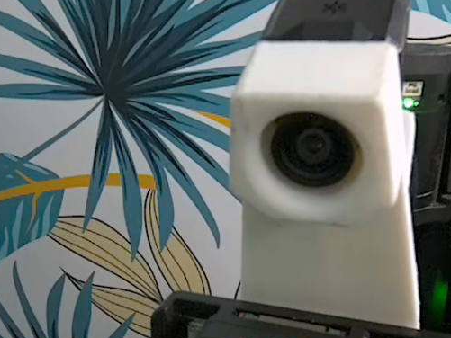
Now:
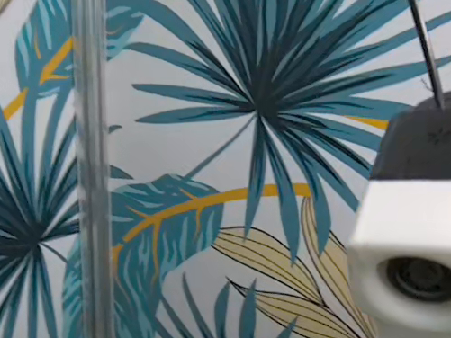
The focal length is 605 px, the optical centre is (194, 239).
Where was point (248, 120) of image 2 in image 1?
[95, 103]
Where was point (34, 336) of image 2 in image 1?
out of view
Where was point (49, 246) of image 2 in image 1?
out of view
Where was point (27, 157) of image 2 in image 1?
out of view
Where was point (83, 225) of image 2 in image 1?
out of view
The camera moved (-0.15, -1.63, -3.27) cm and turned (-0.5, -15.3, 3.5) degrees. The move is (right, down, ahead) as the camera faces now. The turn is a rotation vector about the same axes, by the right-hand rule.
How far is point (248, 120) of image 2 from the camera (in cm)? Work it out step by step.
Match in image 1: (95, 103)
Lens distortion: small, but non-square pixels can throw off triangulation
Estimated depth ~ 76.7 cm
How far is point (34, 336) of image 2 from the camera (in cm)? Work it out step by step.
Match in image 1: out of view, so can't triangulate
Estimated depth ~ 87.6 cm
